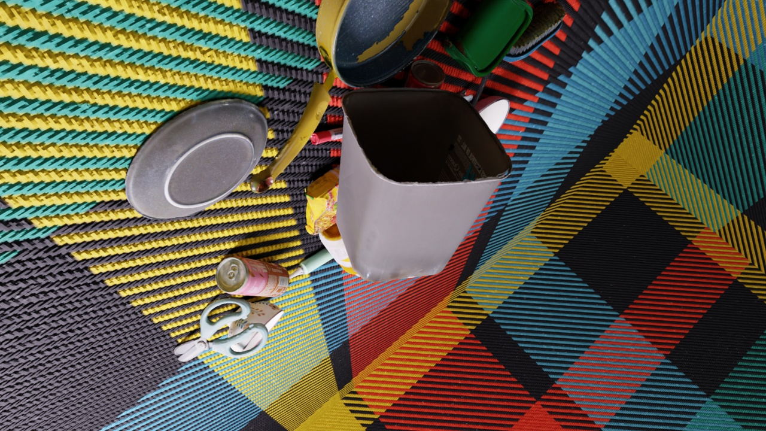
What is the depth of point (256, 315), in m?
0.967
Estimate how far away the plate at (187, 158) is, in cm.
62.3
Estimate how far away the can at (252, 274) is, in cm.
88.7
